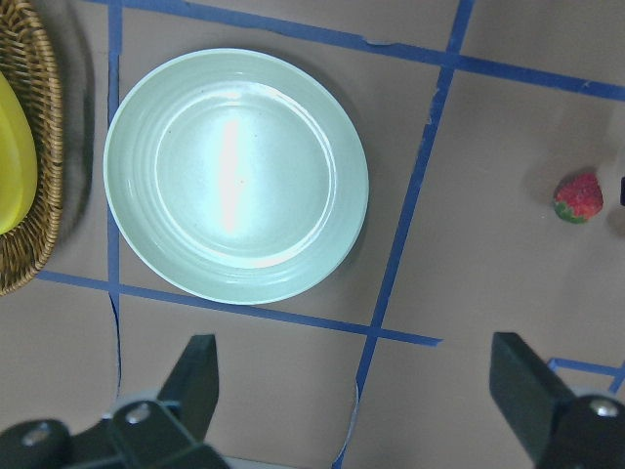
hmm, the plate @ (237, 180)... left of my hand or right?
Left.
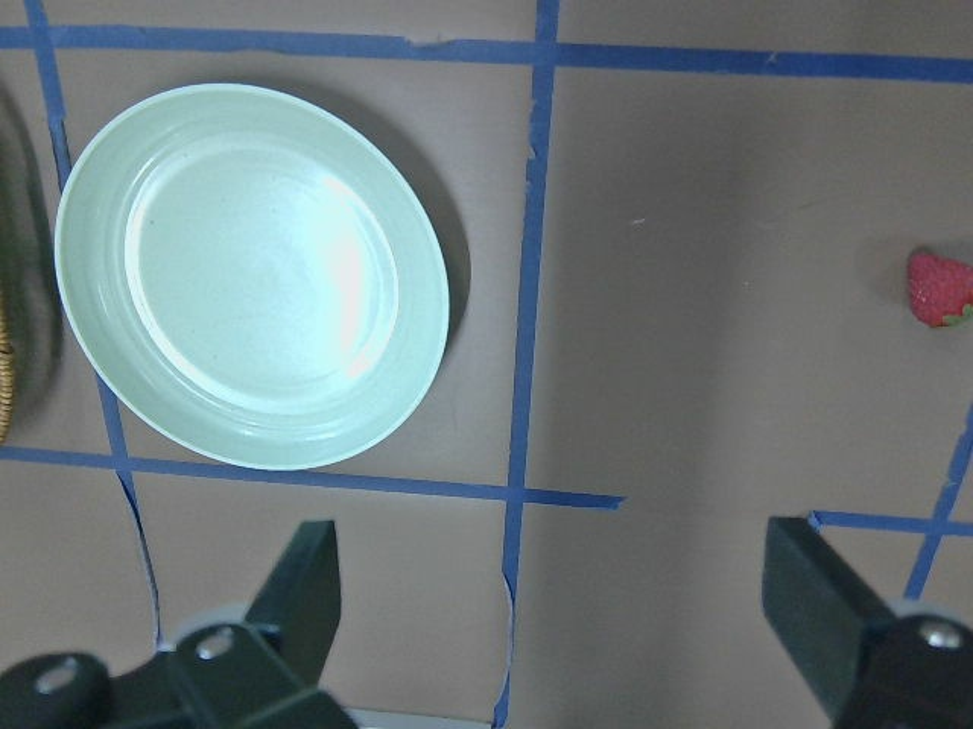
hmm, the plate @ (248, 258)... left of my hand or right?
Left.
